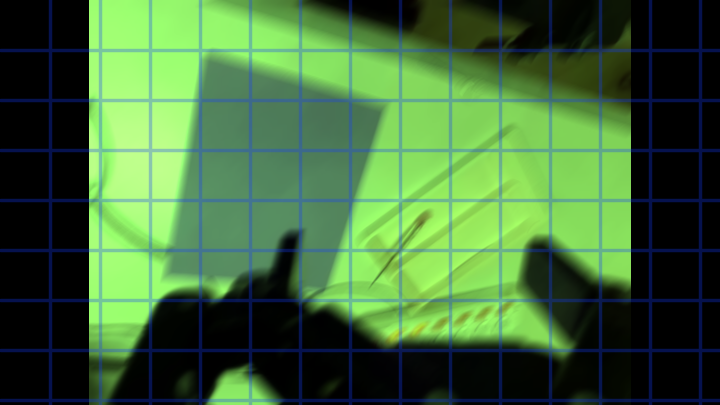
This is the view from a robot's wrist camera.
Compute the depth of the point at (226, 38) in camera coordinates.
52.4 centimetres
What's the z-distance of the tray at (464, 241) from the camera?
73.0 centimetres
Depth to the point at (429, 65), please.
60.9 centimetres
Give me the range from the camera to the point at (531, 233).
74.9 centimetres
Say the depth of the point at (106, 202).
55.7 centimetres
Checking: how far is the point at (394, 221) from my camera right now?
68.6 centimetres
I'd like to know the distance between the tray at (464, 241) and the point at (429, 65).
30.4 centimetres
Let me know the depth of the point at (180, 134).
55.1 centimetres
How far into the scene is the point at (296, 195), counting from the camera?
62.8 centimetres
